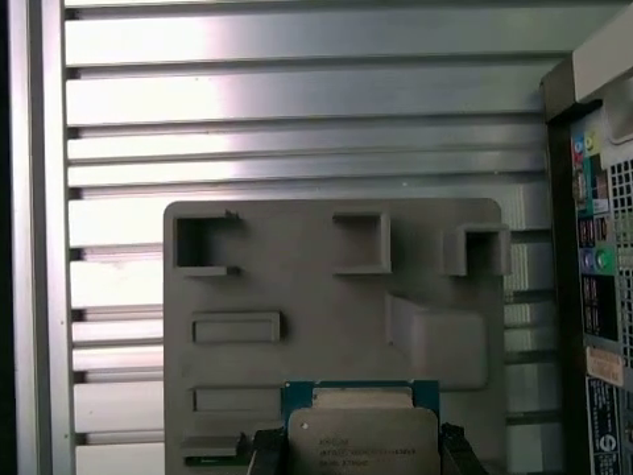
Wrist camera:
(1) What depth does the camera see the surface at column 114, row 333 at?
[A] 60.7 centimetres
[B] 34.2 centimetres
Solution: B
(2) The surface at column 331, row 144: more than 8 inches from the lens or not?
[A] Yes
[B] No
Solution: A
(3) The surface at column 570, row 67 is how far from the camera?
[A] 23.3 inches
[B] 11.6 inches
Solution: B
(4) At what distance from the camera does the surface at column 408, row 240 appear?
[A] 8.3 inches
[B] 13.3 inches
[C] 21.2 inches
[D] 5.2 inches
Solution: B
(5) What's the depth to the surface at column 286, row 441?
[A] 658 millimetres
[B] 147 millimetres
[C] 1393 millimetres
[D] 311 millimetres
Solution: B
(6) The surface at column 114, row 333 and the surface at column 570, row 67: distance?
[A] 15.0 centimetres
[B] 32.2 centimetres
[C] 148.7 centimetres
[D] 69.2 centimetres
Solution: B
